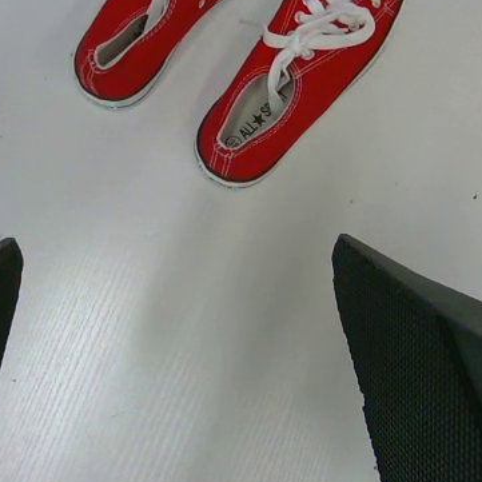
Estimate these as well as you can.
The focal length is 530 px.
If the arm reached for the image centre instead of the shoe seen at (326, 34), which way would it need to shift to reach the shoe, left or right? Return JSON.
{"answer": "right"}
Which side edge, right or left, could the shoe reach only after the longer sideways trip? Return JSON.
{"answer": "left"}
